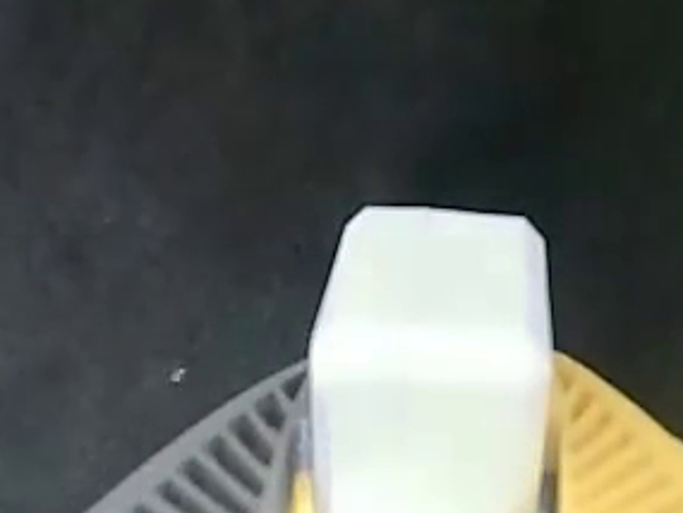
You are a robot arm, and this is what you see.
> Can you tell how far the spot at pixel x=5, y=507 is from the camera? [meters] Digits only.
0.154
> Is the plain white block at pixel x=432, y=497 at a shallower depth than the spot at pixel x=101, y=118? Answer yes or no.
yes
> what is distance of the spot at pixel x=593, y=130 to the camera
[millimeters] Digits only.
124
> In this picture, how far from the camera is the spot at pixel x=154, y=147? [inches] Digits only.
5.1
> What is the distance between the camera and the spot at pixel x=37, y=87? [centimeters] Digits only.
12.7
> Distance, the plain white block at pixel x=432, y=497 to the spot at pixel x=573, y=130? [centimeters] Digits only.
4.5
